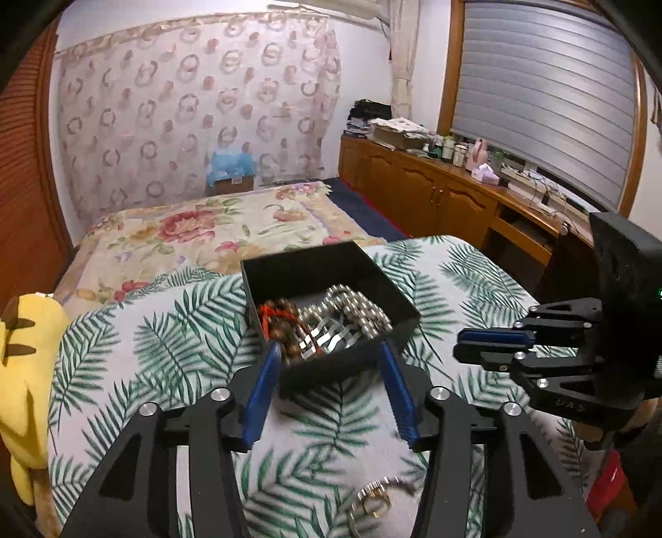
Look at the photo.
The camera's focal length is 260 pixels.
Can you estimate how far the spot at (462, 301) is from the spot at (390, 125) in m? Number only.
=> 1.65
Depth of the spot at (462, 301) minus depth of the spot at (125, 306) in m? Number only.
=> 0.07
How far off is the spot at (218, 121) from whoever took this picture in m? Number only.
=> 1.50
